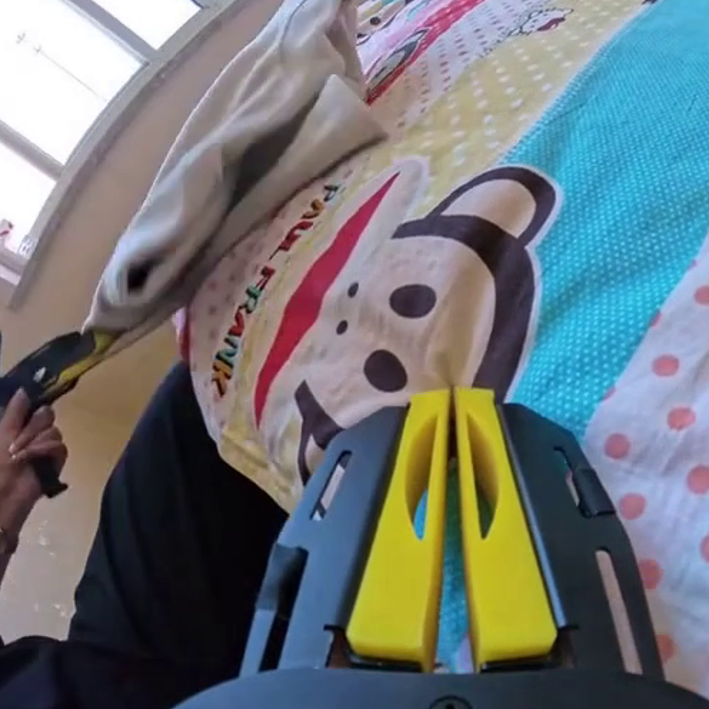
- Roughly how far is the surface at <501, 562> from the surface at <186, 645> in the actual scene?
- 385 mm
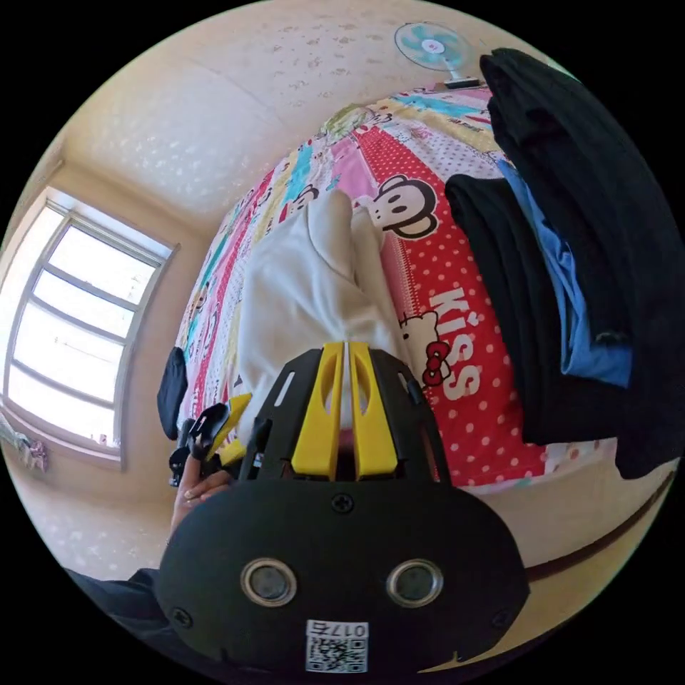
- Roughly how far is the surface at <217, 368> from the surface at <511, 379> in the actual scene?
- 625 mm
